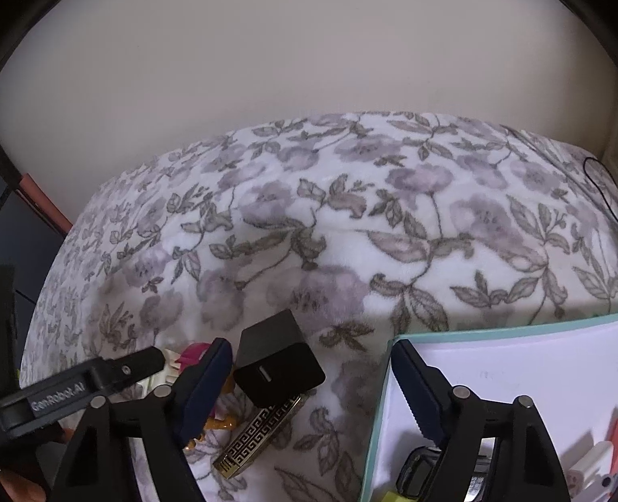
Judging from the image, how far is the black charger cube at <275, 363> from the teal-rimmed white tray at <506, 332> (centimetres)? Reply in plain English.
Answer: In the real scene, the black charger cube at <275, 363> and the teal-rimmed white tray at <506, 332> are separated by 12.8 cm, point to point.
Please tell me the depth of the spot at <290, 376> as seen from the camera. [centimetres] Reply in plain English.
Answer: The distance from the camera to the spot at <290, 376> is 11.0 cm.
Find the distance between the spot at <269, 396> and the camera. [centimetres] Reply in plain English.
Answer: By my estimate, the spot at <269, 396> is 11.0 cm from the camera.
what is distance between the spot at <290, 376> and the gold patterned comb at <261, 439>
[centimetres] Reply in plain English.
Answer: The spot at <290, 376> and the gold patterned comb at <261, 439> are 4.9 cm apart.
